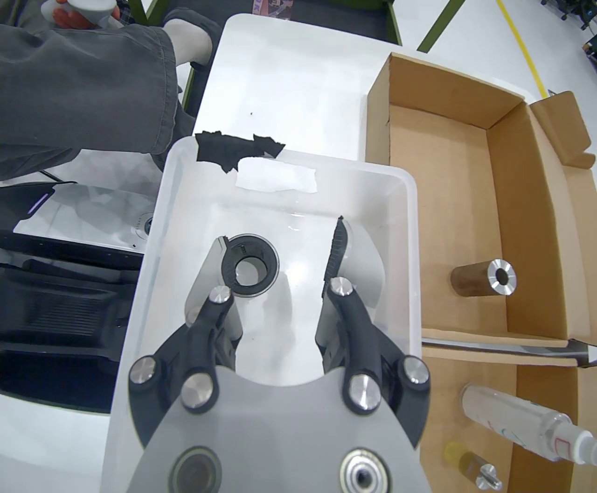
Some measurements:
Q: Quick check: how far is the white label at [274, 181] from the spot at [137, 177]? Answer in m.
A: Approximately 0.835 m.
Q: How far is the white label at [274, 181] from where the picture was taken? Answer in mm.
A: Estimated at 210 mm.
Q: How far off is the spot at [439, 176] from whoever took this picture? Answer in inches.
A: That's 11.9 in.
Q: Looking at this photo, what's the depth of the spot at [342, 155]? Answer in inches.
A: Depth: 11.7 in.
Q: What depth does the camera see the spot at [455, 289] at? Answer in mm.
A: I'd estimate 263 mm.
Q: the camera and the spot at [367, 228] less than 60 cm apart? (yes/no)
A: Yes
